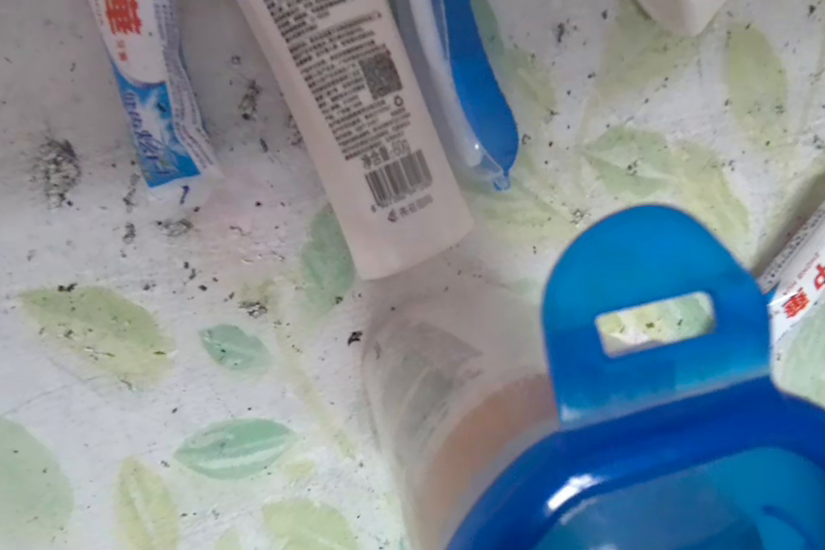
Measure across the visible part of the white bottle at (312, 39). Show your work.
Real size ~ 3.7 cm
Edges: (266, 60), (389, 7)
Apparent size = sqrt((389 - 266)**2 + (60 - 7)**2) = 134 px
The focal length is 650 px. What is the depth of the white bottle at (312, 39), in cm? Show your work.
Depth = focal length * real size / apparent size = 650 * 3.7 / 134 = 17.9 cm
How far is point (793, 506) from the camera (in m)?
0.101
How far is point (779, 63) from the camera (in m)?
0.244
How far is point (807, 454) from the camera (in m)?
0.095
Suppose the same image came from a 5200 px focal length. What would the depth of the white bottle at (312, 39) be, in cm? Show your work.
Depth = focal length * real size / apparent size = 5200 * 3.7 / 134 = 143.6 cm
